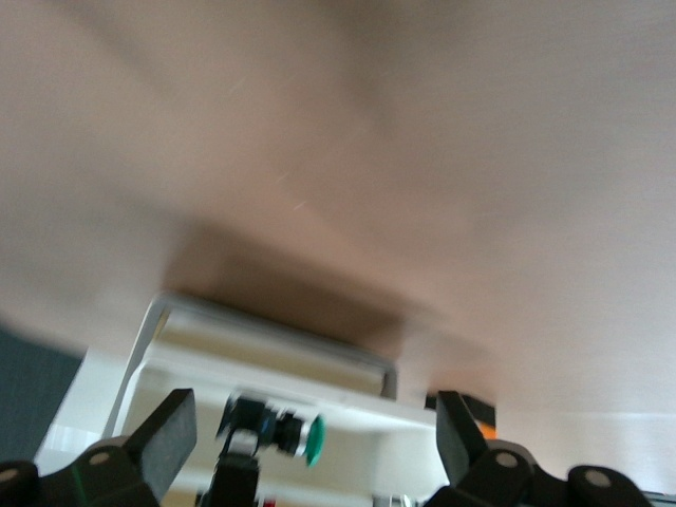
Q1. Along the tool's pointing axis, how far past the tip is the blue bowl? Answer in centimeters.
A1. Not in the image.

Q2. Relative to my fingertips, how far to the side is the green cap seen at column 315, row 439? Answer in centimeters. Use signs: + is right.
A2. -1.3

